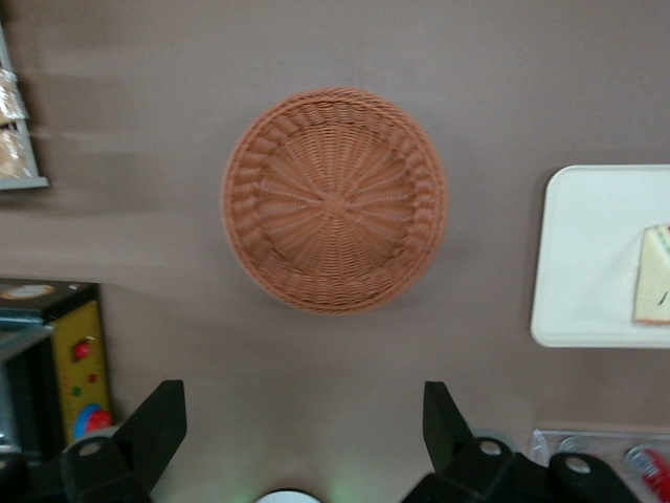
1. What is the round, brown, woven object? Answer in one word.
Basket
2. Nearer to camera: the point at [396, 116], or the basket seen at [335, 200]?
The point at [396, 116].
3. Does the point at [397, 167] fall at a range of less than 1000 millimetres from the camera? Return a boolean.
True
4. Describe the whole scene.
A round woven basket sits empty on a plain grey-brown surface, with a pale tray holding a wedge-shaped food item to its right. On the left are a black and yellow device and part of a rack holding clear-wrapped items. Two black gripper fingers reach in from the bottom edge, and a red can-like item lies in a clear container at the lower right.
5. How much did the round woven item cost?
The photo can't show that.
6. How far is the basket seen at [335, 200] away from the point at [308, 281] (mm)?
About 122 millimetres.
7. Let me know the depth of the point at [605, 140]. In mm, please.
About 545 millimetres.
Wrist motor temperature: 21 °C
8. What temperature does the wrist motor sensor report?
The wrist motor sensor reports 21 °C.
